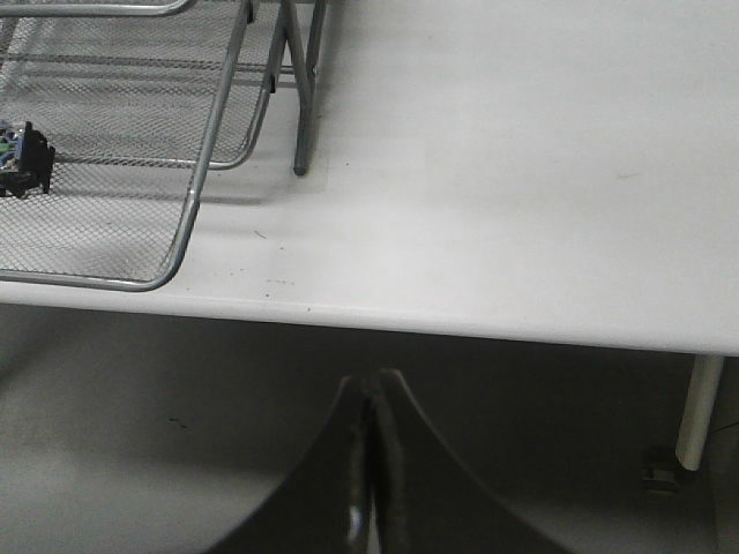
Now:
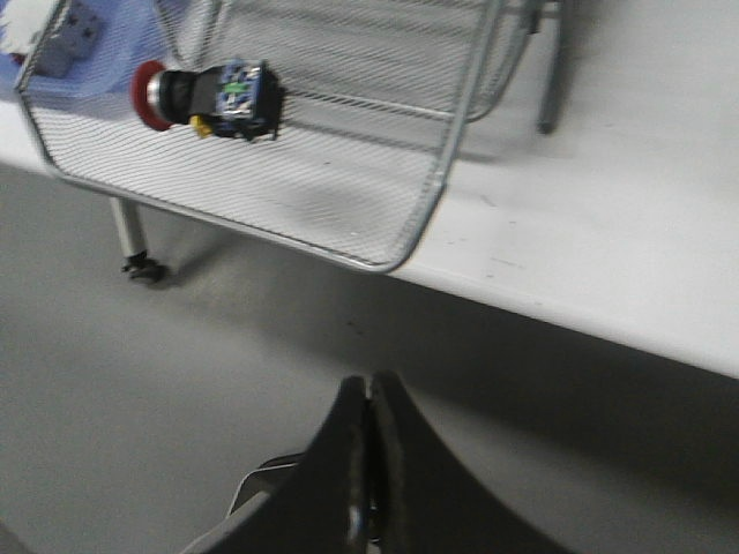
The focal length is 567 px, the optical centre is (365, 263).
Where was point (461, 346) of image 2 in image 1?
[291, 418]
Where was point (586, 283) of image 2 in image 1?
[347, 287]
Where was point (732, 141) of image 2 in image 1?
[435, 166]
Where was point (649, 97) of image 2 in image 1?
[373, 141]
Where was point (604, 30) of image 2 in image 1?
[334, 95]
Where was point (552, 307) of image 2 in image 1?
[324, 312]
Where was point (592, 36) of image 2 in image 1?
[326, 100]
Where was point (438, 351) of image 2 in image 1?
[269, 428]
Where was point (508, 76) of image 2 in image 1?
[255, 126]
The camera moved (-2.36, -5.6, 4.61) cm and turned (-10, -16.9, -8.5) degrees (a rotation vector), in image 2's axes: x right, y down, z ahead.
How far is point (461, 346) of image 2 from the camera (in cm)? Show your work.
Same point in image 1: (291, 418)
Lens distortion: small
Corrected for the turn = (291, 418) rotated by (10, 16.9, 8.5) degrees = (445, 315)
Disparity in y = 315 − 346 = -31 px
Pixels from centre = 315 − 263 = 52 px
Depth = (focal length × move down − pixels from centre × move ahead) / disparity = (567 × (-5.6) − 52 × 4.61) / (-31) = (-3175.2 − 239.72) / (-31) = -3414.92 / (-31) = 110.2 cm
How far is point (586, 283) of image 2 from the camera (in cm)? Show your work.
Same point in image 1: (347, 287)
Lens distortion: small
Corrected for the turn = (347, 287) rotated by (10, 16.9, 8.5) degrees = (522, 196)
Disparity in y = 196 − 283 = -87 px
Pixels from centre = 196 − 263 = -67 px
Depth = (focal length × move down − pixels from centre × move ahead) / disparity = (567 × (-5.6) − (-67) × 4.61) / (-87) = (-3175.2 − (-308.87)) / (-87) = -2866.33 / (-87) = 32.9 cm
